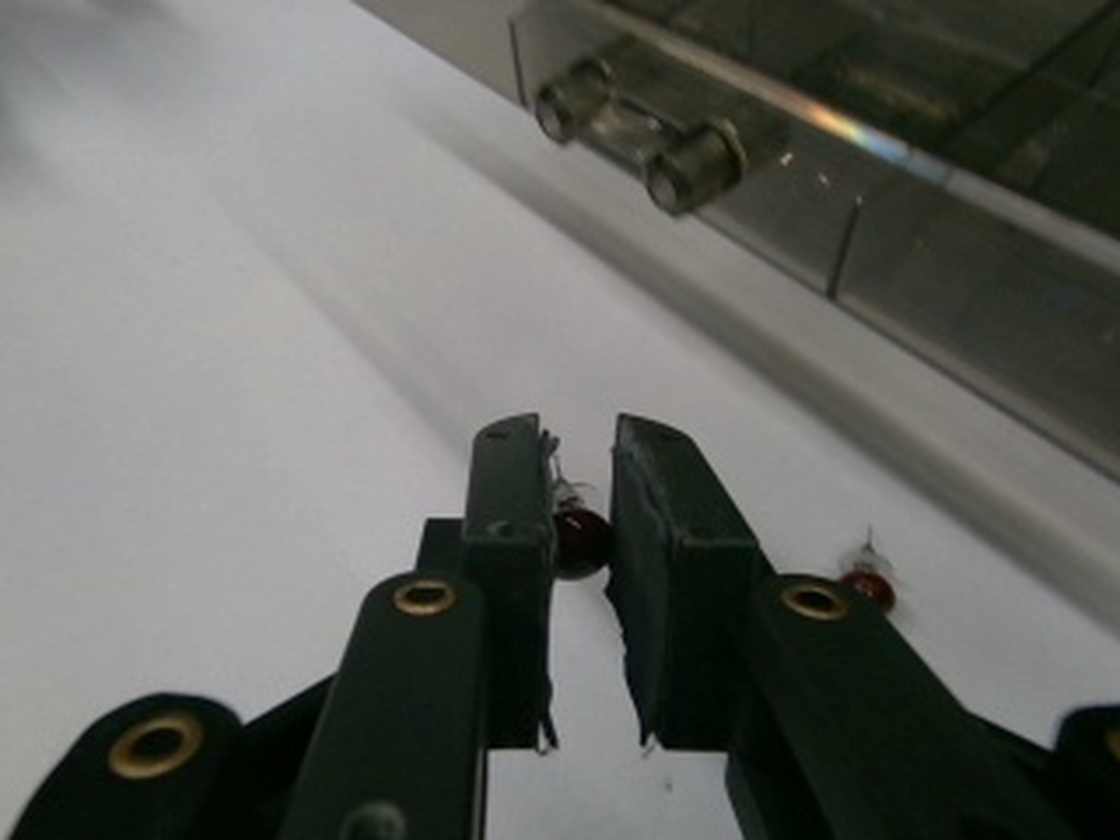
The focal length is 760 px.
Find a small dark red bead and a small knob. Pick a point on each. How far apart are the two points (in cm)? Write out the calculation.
Small dark red bead: pixel (586, 533), depth ≈ 9.3 cm
Small knob: pixel (694, 166), depth ≈ 10.7 cm
Offset in the image plane ≈ 5.2 cm
Depth offset = 10.7 - 9.3 = 1.4 cm
Straight-line distance = √(offset in the image plane² + depth offset²) = √(5.2² + 1.4²) = 5.4 cm
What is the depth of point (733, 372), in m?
0.190
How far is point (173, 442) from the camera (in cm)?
20.3
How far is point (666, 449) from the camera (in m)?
0.091
